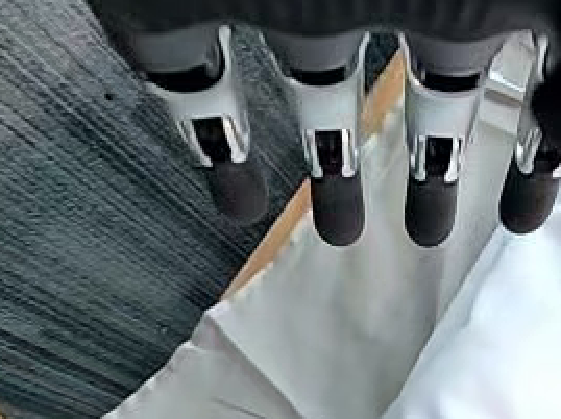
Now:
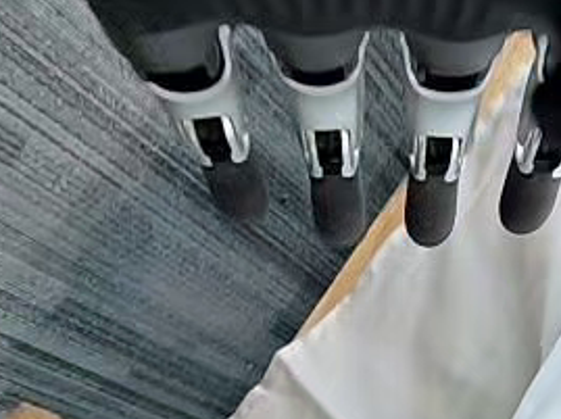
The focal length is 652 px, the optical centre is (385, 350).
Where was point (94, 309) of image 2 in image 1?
[6, 267]
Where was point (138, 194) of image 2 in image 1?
[53, 154]
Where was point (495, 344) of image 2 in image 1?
[401, 306]
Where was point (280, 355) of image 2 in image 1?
[209, 314]
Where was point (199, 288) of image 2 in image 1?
[113, 249]
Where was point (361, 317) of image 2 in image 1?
[284, 282]
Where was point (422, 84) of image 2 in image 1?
on the gripper
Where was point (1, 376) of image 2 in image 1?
out of view
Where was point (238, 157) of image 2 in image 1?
on the gripper
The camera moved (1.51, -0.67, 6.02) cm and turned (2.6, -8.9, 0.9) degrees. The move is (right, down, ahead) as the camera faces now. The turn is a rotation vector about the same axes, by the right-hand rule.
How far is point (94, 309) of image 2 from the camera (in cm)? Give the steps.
Same point in image 1: (6, 267)
Lens distortion: small
With the camera's turn undone = (6, 267) rotated by (-2.6, 8.9, -0.9) degrees = (132, 307)
Disparity in x = 132 - 94 = 38 px
Pixels from centre = 132 - 385 = -253 px
Depth = (focal length * move right - pixels from centre * move ahead) / disparity = (652 * 1.51 - (-253) * 6.02) / 38 = (984.52 - (-1523.06)) / 38 = 2507.58 / 38 = 66.0 cm
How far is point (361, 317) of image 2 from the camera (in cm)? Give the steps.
Same point in image 1: (284, 282)
Lens distortion: small
With the camera's turn undone = (284, 282) rotated by (-2.6, 8.9, -0.9) degrees = (385, 313)
Disparity in x = 385 - 361 = 24 px
Pixels from centre = 385 - 385 = 0 px
Depth = (focal length * move right - pixels from centre * move ahead) / disparity = (652 * 1.51 - 0 * 6.02) / 24 = (984.52 - 0) / 24 = 984.52 / 24 = 41.0 cm
